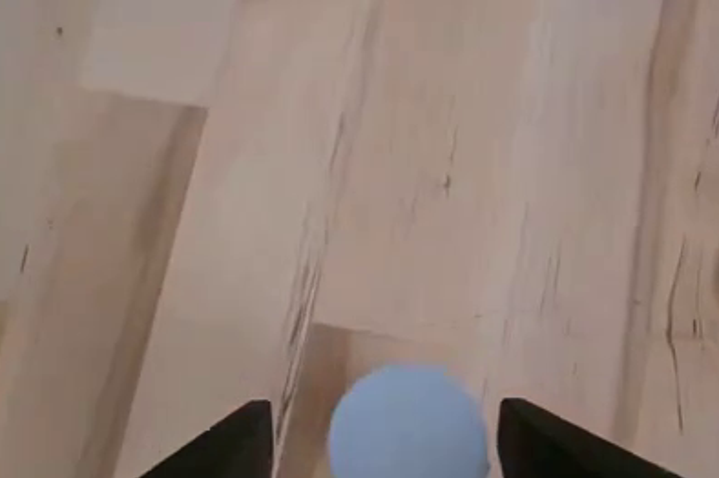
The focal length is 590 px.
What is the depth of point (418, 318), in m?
0.159
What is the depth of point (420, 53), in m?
0.171
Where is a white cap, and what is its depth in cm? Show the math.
Position in the image: (409, 446)
Endpoints: (329, 446), (486, 446)
Apparent size = 486 − 329 = 157 px
Physical size ≈ 2.4 cm
Distance = focal length × physical size / apparent size = 590 × 2.4 / 157 = 9.0 cm
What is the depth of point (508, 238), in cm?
16.0
